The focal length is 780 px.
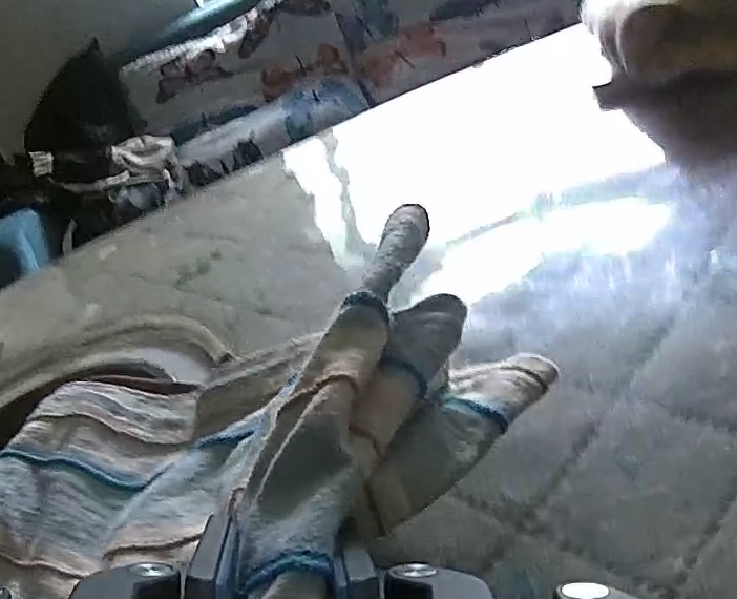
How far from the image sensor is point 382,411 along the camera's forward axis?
15.9 cm

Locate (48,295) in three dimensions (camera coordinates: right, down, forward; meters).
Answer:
(-0.256, -0.005, 0.592)

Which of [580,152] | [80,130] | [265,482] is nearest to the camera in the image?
[265,482]

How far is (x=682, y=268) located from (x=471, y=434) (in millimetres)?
156

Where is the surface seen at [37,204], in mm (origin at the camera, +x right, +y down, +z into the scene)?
(-745, -224, 1653)

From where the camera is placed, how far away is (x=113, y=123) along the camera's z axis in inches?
77.56

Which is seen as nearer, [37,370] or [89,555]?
[89,555]

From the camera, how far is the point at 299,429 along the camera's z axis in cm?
14.7

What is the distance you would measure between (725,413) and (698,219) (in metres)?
0.114

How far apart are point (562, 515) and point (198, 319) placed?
269mm

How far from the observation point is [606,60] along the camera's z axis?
46.6 cm

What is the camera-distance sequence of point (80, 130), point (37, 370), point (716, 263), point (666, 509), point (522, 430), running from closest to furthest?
point (666, 509), point (522, 430), point (716, 263), point (37, 370), point (80, 130)

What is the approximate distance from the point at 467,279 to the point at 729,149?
5.62 inches

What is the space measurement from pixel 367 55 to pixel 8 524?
1.748 m

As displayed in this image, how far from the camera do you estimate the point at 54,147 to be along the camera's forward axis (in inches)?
78.72

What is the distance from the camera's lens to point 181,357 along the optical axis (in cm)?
40.2

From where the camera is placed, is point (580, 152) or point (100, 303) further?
point (100, 303)

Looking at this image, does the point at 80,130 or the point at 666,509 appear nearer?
the point at 666,509

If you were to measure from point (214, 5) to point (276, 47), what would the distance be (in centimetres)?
29.4

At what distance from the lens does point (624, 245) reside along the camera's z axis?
30.9 centimetres

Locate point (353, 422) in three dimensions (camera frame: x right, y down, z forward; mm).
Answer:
(-3, 25, 155)

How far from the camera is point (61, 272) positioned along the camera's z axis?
2.060ft

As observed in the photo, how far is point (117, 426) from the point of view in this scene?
0.895 ft
